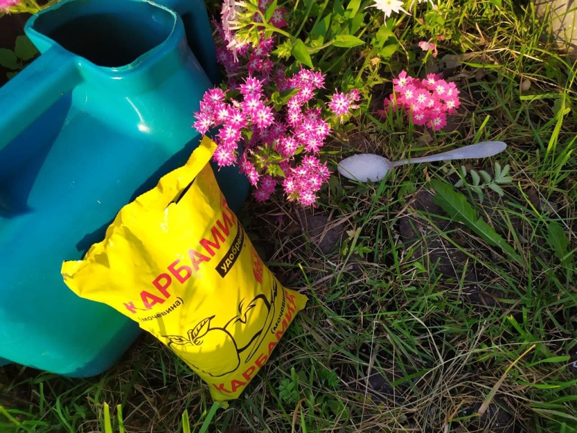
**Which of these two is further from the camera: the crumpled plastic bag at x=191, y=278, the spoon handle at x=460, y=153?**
spoon handle

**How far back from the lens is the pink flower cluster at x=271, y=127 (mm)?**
599

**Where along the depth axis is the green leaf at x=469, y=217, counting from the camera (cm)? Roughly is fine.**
65

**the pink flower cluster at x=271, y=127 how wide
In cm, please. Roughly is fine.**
16

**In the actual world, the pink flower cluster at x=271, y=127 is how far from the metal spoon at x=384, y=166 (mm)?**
149

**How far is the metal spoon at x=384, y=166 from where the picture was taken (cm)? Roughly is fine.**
67

